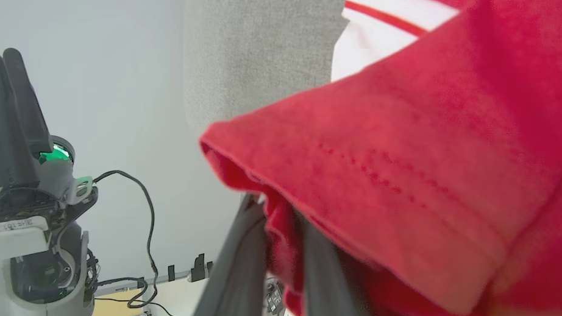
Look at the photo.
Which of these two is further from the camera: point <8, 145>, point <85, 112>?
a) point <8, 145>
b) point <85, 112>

b)

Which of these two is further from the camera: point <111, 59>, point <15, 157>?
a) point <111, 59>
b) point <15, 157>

a)

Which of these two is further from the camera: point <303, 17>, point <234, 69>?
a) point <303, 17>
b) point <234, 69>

b)

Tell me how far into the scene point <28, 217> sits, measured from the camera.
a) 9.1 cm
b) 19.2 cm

b)

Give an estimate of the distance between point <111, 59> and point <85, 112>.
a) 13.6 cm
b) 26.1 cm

a)

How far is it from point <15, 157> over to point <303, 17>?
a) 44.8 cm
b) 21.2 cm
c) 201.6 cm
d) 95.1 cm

b)

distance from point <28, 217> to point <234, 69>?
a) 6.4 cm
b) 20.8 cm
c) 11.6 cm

b)

